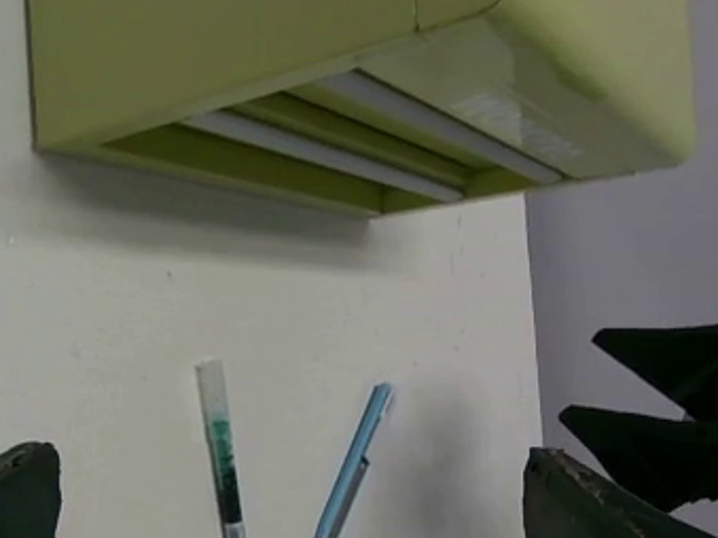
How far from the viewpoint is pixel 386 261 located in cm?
59.2

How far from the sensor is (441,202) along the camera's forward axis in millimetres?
539

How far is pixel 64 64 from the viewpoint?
1.086 feet

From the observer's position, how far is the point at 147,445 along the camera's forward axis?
0.374 metres

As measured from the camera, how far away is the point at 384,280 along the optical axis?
589mm

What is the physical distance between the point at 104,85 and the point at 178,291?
4.71 inches

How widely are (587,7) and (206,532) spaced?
0.286 m

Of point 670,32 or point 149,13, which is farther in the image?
point 670,32

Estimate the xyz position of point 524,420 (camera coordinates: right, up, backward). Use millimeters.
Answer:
(157, -146, -793)

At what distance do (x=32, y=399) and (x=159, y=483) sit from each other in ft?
0.266

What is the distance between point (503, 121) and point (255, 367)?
186 millimetres

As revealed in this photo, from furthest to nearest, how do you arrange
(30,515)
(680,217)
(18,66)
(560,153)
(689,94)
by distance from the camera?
1. (680,217)
2. (689,94)
3. (560,153)
4. (18,66)
5. (30,515)

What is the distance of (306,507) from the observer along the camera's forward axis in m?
0.473

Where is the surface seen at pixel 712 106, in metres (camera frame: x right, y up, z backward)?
(0.328, 0.148, -0.810)

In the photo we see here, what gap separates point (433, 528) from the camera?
60.7 centimetres

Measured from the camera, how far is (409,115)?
0.345m

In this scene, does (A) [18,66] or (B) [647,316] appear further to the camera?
(B) [647,316]
